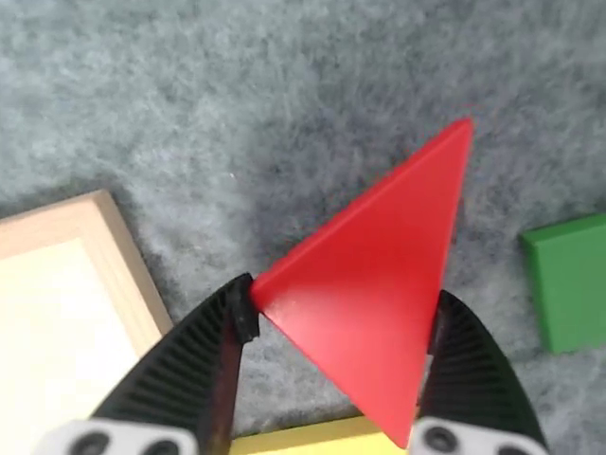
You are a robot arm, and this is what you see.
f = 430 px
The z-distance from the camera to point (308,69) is 0.109 metres.
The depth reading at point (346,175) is 0.117 metres.
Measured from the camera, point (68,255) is 0.128 metres away.
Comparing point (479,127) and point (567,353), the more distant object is point (567,353).
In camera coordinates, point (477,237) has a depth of 0.120 metres.
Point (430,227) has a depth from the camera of 0.103 metres.
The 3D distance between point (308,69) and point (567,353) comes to 0.114 metres.
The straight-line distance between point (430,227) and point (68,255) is 0.103 metres.
